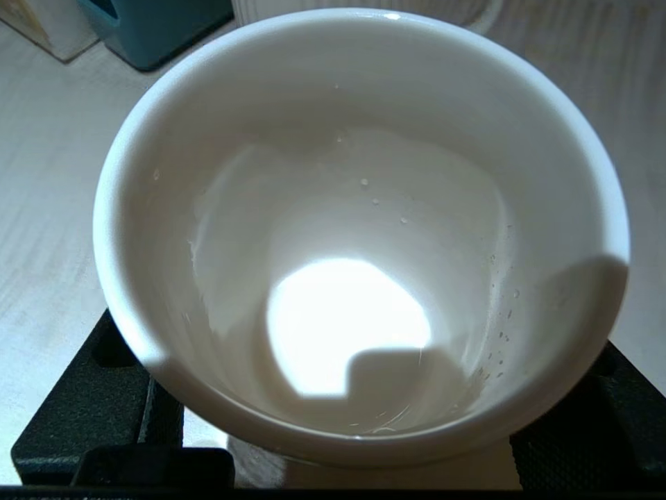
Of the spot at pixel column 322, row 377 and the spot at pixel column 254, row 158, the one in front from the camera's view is the spot at pixel column 254, row 158.
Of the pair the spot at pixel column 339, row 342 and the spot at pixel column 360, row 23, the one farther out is the spot at pixel column 339, row 342.
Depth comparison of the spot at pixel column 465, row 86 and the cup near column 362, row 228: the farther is the cup near column 362, row 228.
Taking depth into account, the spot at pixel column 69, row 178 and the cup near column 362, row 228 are 174 mm apart.
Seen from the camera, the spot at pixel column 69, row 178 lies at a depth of 221 mm.
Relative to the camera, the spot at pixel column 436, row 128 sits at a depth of 94 mm.
